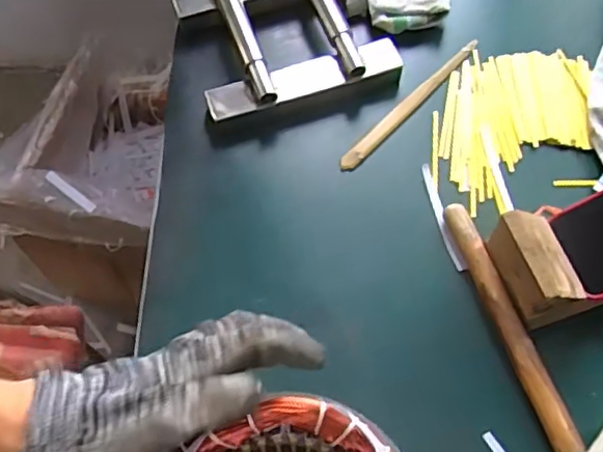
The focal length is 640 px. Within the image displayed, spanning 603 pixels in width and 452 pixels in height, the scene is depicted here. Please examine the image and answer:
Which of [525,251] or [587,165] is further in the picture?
[587,165]

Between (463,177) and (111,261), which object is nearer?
(463,177)

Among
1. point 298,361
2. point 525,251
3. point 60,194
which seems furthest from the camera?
point 60,194

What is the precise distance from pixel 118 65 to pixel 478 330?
939 mm

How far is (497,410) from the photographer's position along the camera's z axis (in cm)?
50.3

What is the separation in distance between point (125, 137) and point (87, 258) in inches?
11.22

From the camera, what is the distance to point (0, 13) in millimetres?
1450

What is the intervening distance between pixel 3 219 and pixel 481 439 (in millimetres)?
754

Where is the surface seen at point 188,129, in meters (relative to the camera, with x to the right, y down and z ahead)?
(-0.112, -0.096, 0.635)

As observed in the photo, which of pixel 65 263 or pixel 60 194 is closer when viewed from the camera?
pixel 60 194

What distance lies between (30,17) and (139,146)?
1.597 feet

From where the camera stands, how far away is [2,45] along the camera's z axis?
59.60 inches

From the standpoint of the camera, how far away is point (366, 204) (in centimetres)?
59.2

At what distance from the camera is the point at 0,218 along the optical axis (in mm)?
948

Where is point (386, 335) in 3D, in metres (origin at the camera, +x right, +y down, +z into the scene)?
(0.071, 0.092, 0.537)

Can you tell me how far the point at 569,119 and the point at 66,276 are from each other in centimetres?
86.3

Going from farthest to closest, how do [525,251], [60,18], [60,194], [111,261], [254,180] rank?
[60,18] → [111,261] → [60,194] → [254,180] → [525,251]

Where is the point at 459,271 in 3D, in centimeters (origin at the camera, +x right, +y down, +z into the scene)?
(13.8, 3.9, 56.0)

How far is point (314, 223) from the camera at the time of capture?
58.4 centimetres

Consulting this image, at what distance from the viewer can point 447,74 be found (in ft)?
2.17

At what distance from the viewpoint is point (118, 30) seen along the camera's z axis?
1520 millimetres

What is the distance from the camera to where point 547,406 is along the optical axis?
1.612 feet

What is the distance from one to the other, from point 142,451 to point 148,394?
0.083 feet
